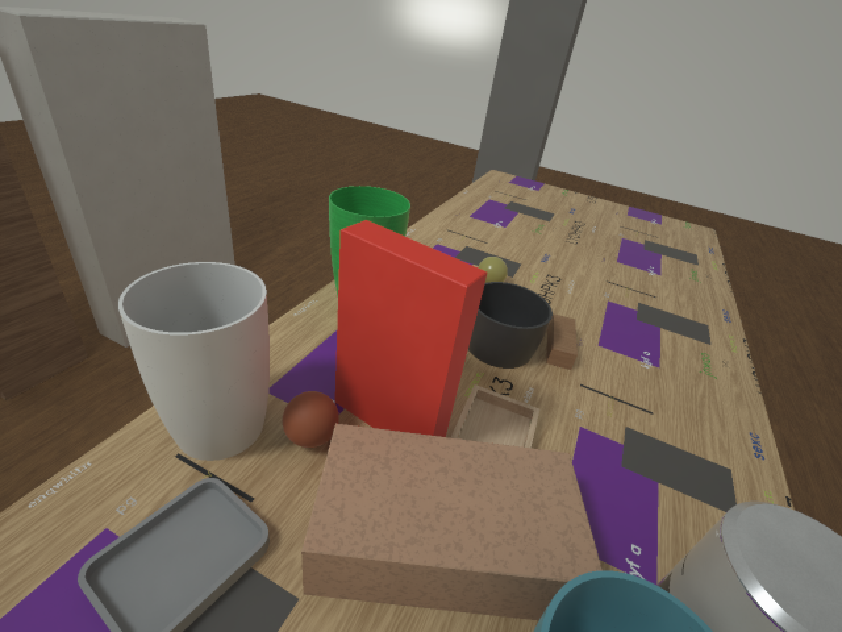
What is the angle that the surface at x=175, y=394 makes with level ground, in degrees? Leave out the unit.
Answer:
88
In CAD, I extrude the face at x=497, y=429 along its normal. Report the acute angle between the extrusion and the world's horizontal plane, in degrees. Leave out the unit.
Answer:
90
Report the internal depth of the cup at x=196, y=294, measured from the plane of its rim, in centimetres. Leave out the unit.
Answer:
11.7
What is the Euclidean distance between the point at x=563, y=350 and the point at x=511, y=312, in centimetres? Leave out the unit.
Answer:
7.6
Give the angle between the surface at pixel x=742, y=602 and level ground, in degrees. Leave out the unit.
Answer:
90
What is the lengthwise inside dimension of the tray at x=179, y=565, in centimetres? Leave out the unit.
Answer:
7.9
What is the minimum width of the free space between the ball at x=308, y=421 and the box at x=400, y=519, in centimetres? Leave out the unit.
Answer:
1.4
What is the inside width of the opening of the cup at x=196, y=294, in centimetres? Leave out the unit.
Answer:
7.9
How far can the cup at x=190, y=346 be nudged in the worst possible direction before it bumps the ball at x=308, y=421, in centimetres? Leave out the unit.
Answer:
1.4
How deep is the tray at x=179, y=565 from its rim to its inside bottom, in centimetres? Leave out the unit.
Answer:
0.8
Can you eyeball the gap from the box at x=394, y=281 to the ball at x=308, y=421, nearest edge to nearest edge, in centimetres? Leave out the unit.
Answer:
1.8
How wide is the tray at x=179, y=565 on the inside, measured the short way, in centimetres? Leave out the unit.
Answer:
6.1
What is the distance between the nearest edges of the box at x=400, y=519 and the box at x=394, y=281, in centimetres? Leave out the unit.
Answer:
1.4
